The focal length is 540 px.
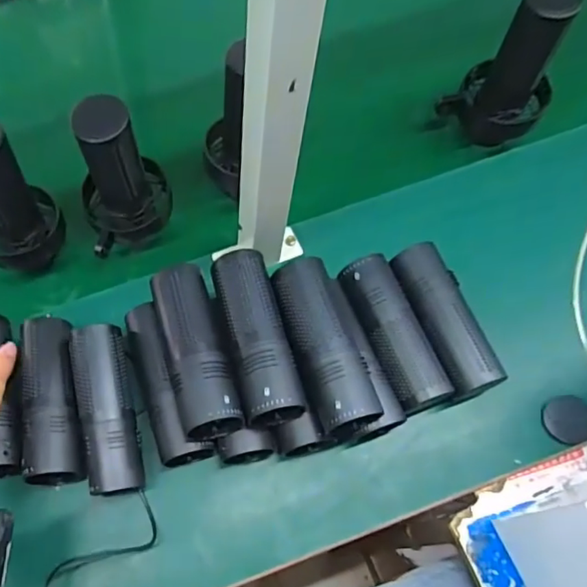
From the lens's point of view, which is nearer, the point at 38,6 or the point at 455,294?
the point at 455,294

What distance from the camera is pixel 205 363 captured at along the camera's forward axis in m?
0.468

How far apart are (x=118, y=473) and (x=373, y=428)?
245 millimetres

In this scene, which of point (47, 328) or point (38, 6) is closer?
point (47, 328)

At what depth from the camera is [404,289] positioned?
1.965 ft

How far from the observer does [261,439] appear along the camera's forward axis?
1.639 ft

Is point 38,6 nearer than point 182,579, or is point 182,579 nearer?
point 182,579

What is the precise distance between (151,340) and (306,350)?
154mm

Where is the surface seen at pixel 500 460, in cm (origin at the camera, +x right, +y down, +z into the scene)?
(20.6, 17.4, 55.9)

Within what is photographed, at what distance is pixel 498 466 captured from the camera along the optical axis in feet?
1.817

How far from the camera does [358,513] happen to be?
517 mm

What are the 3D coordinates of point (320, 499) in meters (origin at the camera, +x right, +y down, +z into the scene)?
(0.028, 0.208, 0.518)

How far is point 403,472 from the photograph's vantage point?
543 mm

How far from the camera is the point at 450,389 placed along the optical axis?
544mm

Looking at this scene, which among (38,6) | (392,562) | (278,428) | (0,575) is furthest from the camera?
(38,6)

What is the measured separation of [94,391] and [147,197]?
0.763ft

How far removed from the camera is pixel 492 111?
0.727 m

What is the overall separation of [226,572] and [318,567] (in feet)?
2.452

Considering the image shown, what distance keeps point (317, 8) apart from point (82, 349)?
33.6cm

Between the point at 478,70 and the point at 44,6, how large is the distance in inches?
57.80

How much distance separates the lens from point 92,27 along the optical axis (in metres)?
1.750

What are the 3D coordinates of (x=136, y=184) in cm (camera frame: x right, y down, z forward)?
(-16.3, -10.8, 56.6)

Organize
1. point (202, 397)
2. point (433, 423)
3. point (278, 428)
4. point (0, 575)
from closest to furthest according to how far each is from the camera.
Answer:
1. point (0, 575)
2. point (202, 397)
3. point (278, 428)
4. point (433, 423)
